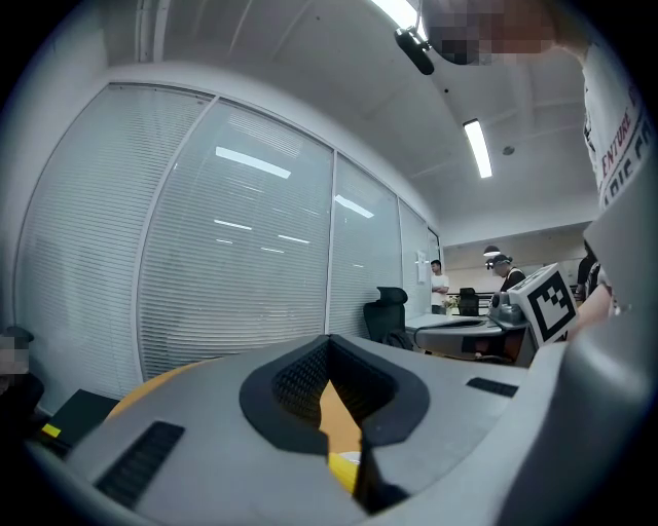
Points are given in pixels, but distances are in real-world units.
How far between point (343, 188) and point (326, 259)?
2.190ft

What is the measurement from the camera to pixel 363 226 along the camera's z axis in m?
1.362

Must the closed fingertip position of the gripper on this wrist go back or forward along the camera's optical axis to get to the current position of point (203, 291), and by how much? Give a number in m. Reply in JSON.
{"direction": "forward", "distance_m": 0.517}

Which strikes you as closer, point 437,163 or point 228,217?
point 228,217

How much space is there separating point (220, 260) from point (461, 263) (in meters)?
5.116

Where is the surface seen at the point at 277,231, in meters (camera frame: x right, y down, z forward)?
(-0.306, -0.178, 0.891)

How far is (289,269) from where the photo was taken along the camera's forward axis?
2.992 ft

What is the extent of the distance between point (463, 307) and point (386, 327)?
8.208 ft

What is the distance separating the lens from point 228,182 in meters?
0.736

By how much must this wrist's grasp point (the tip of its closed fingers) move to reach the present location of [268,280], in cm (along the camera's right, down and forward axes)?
(-34.1, 5.6, 72.3)

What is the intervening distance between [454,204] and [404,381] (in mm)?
4144

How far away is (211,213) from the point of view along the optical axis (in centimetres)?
67.8

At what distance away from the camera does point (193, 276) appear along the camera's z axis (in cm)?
60.7

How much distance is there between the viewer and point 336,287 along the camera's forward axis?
1.099 meters

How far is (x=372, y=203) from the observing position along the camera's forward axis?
150.2 centimetres

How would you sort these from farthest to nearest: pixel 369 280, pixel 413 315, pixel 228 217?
pixel 413 315 → pixel 369 280 → pixel 228 217

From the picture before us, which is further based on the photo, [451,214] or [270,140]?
[451,214]

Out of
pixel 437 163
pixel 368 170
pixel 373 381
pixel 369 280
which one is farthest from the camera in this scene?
pixel 437 163

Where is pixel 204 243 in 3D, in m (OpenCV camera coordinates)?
(-0.618, -0.087, 0.650)

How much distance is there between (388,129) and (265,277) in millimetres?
2805

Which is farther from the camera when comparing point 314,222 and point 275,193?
point 314,222

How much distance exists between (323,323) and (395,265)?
1.055 metres

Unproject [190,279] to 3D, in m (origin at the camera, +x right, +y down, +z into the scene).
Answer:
(-0.659, 0.089, 0.598)

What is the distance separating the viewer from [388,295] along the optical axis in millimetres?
1190

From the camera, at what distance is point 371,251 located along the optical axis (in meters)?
1.388

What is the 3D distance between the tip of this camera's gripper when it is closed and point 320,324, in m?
0.957

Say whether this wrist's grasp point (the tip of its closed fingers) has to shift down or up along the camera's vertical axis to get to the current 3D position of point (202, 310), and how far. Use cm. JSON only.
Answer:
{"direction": "down", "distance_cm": 18.6}
